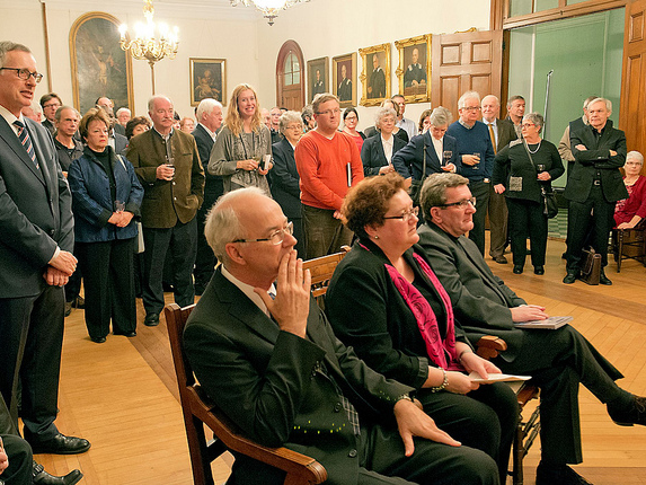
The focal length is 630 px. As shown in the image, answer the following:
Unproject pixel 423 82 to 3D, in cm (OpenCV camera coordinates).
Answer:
(161, -256, 1000)

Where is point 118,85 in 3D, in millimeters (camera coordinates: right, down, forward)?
(-4457, -3436, 13726)

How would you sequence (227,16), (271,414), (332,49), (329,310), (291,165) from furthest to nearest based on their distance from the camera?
(227,16)
(332,49)
(291,165)
(329,310)
(271,414)

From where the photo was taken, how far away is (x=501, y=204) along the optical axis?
294 inches

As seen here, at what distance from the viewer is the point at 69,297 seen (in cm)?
548

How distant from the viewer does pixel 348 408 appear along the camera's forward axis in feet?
6.25

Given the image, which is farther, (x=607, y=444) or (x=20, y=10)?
(x=20, y=10)

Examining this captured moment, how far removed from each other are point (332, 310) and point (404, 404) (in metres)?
0.47

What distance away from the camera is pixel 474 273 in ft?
9.82

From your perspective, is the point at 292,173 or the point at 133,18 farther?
the point at 133,18

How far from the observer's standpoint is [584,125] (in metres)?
6.45

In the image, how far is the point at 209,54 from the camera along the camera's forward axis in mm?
14788

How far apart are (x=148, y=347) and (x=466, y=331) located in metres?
2.59

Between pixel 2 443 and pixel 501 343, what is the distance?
1835mm

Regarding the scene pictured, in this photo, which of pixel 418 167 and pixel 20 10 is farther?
pixel 20 10

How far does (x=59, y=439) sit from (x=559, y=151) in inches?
231

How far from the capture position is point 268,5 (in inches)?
373

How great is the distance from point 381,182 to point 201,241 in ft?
12.2

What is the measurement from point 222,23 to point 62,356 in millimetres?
12104

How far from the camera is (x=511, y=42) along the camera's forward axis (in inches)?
399

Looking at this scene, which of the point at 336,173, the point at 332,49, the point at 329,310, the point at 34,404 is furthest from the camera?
the point at 332,49

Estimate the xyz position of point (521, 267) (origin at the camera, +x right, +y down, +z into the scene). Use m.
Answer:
(2.12, 0.27, 6.65)

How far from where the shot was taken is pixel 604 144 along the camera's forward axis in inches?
246
